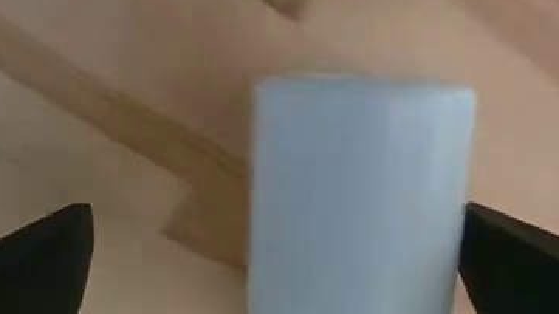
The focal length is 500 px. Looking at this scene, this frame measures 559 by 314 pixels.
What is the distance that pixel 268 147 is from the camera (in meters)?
0.105

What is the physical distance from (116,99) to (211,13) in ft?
0.099

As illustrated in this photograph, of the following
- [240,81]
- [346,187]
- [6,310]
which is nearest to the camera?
[6,310]

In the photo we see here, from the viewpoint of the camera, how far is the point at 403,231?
99mm

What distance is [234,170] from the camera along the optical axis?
0.125 metres

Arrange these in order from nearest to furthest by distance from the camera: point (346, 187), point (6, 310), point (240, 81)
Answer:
1. point (6, 310)
2. point (346, 187)
3. point (240, 81)

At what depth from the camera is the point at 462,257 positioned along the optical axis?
4.26 inches

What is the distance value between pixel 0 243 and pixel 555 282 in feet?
0.293

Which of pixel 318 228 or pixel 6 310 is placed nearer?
pixel 6 310

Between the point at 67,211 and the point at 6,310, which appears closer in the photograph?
the point at 6,310

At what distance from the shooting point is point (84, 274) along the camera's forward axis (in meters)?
0.098

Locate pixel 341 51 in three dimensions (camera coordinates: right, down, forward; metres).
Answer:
(0.015, -0.026, 0.124)

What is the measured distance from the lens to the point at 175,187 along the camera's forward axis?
12.3 cm

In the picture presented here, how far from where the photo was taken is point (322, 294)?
0.102 metres

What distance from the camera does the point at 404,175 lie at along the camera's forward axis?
0.320 ft

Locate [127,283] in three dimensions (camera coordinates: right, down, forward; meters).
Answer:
(-0.038, 0.032, 0.125)

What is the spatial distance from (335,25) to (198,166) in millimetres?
48

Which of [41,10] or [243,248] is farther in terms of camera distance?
[243,248]

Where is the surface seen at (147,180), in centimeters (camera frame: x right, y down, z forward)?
(-3.2, 0.6, 12.1)

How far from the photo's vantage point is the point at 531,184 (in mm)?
141

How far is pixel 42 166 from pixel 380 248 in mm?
79

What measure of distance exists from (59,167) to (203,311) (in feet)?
0.169
